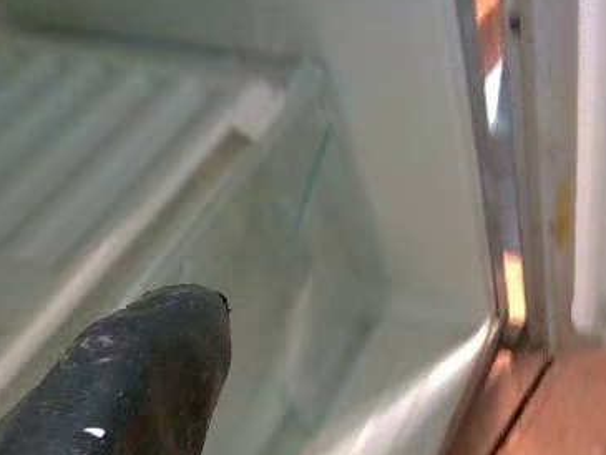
Of the point at 482,98 and the point at 374,291, is the latter farther from the camera? Return a boolean.
Answer:
True
Of the point at 321,151 and the point at 475,332, is the latter farther from the camera? Return a boolean.
Answer:
True
Of the point at 377,369 and the point at 329,92, is the latter farther from the camera? Return a boolean.
Answer:
False
Find the distance between the point at 210,241 and the camera. Use mm.
Answer:
343 millimetres.
What's the straight distance from the point at 475,332 over to the point at 374,291? Use mm.
Answer:
85 millimetres.
How far off is the point at 210,241 from the point at 321,151? Use mm.
Answer:
98 millimetres.
what is distance between the point at 377,369 and the point at 482,98
Use mm.
Answer:
237 millimetres.
